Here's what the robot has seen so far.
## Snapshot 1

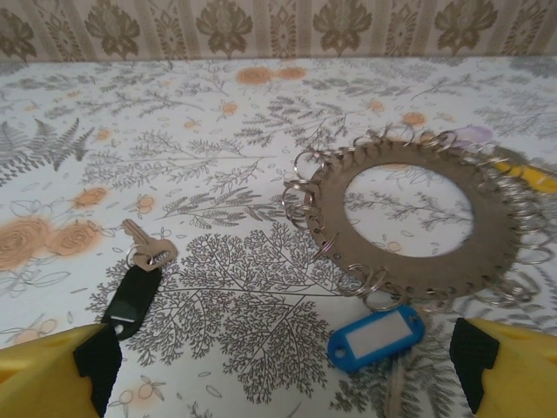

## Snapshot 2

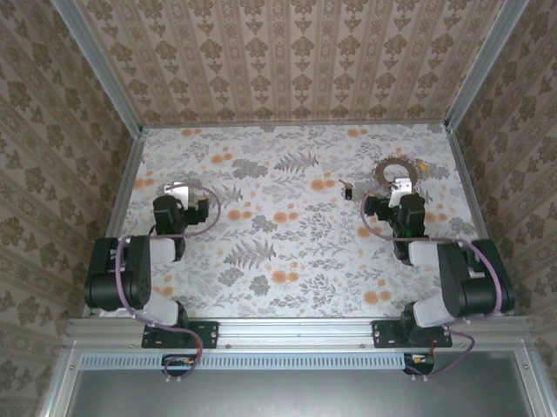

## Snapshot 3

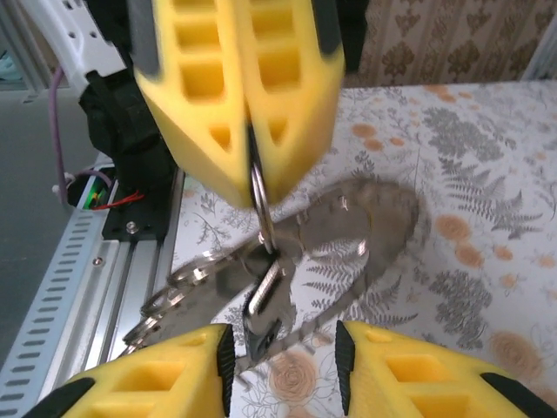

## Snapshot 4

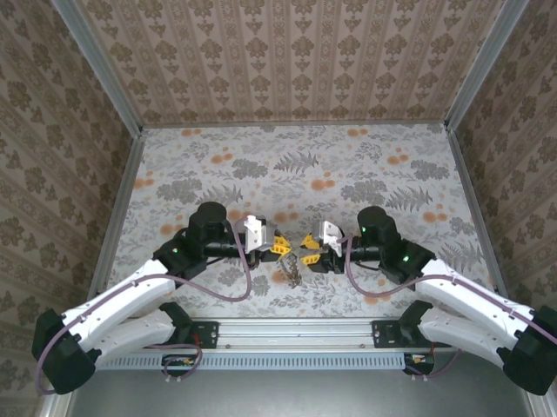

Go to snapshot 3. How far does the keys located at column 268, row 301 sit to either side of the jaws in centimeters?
left 0.5 cm
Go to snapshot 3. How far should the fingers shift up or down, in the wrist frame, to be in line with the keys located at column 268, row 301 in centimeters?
up 0.8 cm
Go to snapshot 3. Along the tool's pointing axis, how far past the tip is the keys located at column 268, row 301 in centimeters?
0.6 cm
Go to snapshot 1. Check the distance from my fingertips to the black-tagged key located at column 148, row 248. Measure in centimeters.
15.4 cm
